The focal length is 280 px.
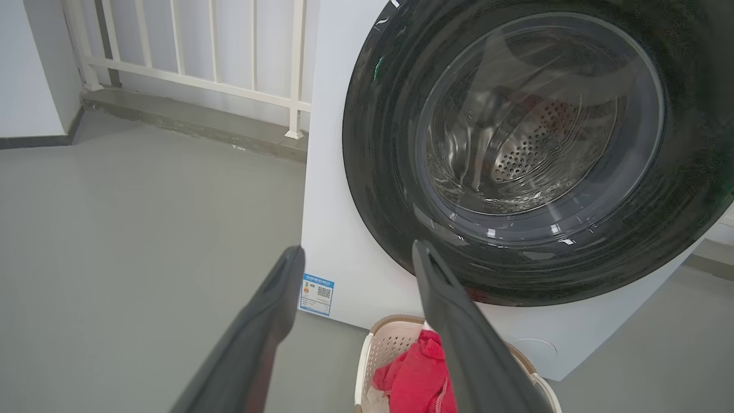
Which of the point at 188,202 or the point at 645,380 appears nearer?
the point at 645,380

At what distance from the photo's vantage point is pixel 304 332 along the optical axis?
1.831 feet

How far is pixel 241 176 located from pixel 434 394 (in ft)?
3.027

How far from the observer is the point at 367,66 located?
0.304 metres

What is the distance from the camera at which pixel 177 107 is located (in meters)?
1.251

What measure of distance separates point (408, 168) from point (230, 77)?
104.1 cm

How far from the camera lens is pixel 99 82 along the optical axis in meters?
1.276

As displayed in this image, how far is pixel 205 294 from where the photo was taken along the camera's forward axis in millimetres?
595

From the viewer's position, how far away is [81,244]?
650 millimetres

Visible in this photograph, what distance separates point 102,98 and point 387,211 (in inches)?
60.89

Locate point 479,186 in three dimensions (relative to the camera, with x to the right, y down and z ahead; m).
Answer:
(0.165, -0.019, 0.413)

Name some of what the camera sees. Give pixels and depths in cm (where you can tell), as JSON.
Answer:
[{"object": "raised grey ledge", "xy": [189, 118], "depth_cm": 118.7}, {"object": "white wall", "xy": [28, 69]}, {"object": "dark skirting strip", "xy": [34, 140]}]

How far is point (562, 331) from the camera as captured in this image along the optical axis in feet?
1.538

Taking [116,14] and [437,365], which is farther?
[116,14]

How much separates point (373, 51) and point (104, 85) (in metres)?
1.649

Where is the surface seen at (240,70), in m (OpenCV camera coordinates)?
(-0.493, -0.505, 1.090)

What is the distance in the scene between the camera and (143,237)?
70.4cm

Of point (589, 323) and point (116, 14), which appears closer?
point (589, 323)
